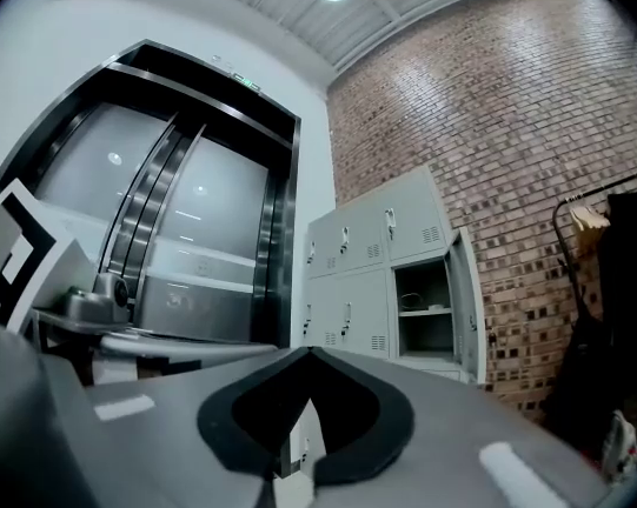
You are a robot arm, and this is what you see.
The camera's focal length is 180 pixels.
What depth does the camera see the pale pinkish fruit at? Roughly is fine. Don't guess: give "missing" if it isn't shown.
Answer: missing
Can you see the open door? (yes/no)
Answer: yes
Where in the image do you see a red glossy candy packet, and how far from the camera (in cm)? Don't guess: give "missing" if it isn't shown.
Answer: missing
